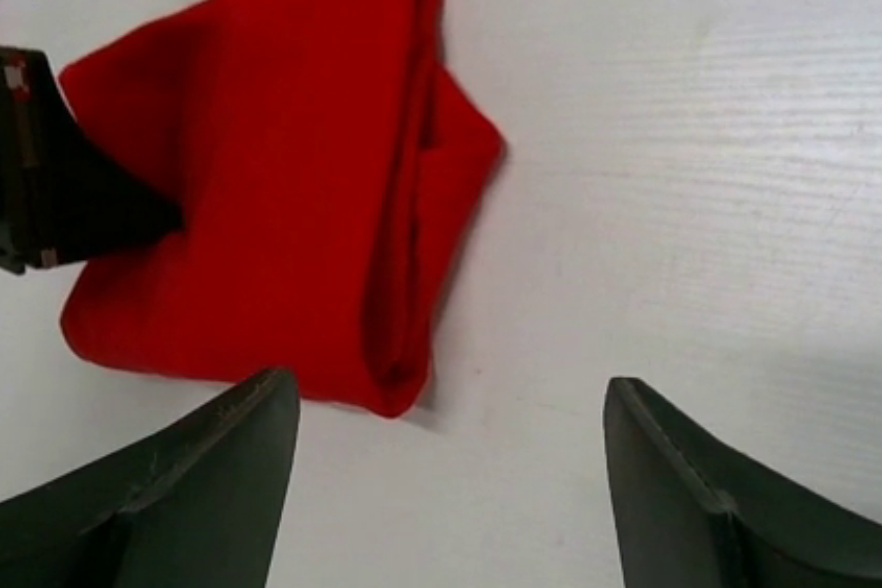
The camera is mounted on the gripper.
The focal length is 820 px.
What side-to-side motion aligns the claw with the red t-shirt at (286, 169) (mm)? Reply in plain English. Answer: That's 88 millimeters to the left.
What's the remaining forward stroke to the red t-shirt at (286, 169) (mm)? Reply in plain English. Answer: Approx. 212 millimeters.
